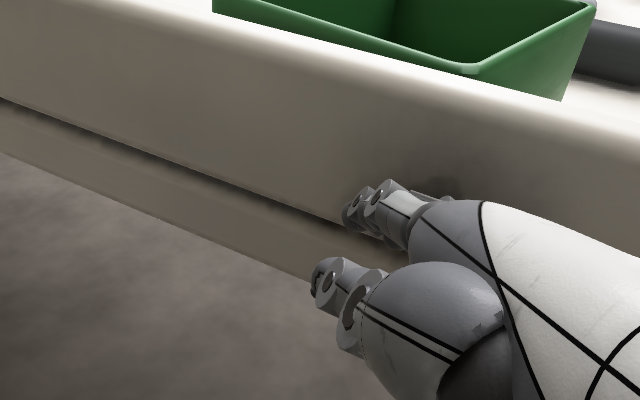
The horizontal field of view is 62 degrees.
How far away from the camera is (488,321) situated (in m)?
0.083

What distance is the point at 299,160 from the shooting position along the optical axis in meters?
0.268

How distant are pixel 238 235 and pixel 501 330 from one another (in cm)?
24.4

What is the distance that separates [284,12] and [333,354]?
3.320 feet

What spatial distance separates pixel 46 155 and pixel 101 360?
88.4 centimetres

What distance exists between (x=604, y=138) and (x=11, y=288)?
1.371 metres

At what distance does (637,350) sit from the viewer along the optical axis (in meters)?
0.061

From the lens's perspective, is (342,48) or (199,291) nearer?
(342,48)

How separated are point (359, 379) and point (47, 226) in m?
0.950

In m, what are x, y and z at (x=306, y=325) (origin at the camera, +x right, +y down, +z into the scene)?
(-0.032, 0.300, 1.260)

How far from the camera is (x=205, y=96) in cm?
27.6

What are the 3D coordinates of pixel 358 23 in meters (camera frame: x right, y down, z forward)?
(0.034, -0.155, 0.463)

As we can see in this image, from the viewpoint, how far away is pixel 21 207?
4.978 ft

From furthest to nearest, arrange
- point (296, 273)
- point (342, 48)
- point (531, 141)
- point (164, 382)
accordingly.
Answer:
point (164, 382)
point (296, 273)
point (342, 48)
point (531, 141)

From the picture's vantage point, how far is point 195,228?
12.95 inches

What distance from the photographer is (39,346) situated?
113.0cm

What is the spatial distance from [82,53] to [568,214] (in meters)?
0.268

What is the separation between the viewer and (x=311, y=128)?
256 mm

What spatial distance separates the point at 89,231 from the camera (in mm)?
1461

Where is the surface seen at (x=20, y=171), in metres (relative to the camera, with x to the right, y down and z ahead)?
(-0.946, -0.090, 1.667)

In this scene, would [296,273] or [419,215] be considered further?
[296,273]

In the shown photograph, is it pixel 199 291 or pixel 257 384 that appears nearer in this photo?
pixel 257 384

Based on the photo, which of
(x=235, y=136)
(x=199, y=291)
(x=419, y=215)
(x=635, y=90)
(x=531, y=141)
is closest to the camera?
(x=419, y=215)
